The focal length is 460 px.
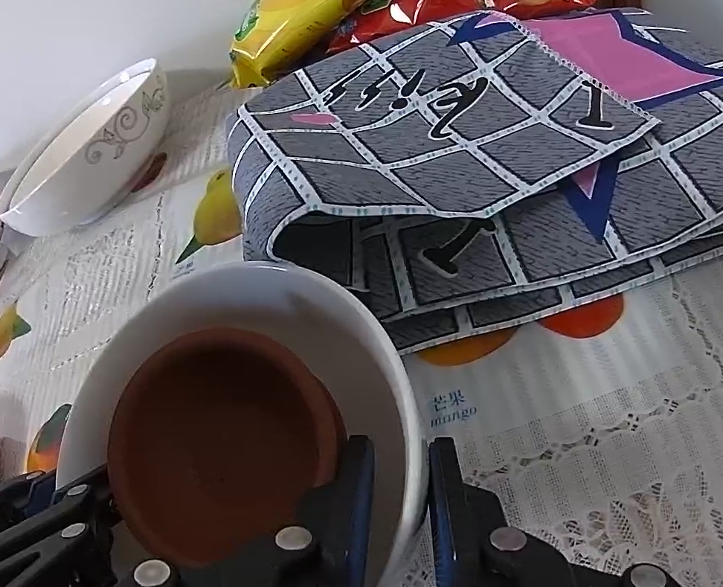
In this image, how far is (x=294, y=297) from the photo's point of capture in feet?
0.434

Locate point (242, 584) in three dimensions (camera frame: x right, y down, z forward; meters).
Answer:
(-0.020, 0.046, 0.061)

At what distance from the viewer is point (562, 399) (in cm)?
14.0

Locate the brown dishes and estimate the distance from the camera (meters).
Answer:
(221, 439), 0.132 meters

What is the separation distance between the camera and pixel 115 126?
0.932ft

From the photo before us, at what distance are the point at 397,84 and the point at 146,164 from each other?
239 mm

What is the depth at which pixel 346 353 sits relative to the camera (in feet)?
0.411

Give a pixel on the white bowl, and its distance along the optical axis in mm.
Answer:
(243,305), 142 mm

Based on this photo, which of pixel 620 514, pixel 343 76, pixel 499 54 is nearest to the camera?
pixel 620 514

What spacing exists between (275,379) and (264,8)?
0.992 ft

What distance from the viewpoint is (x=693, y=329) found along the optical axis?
134 mm

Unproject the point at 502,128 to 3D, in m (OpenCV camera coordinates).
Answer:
(0.060, -0.073, 0.185)

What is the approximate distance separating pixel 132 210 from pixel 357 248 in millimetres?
225

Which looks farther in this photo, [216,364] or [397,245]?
[397,245]

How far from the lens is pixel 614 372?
138 mm

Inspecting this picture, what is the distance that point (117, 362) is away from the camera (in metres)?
0.142

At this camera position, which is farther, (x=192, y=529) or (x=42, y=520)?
(x=192, y=529)

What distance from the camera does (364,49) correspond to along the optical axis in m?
0.234

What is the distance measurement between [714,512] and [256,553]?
0.439ft
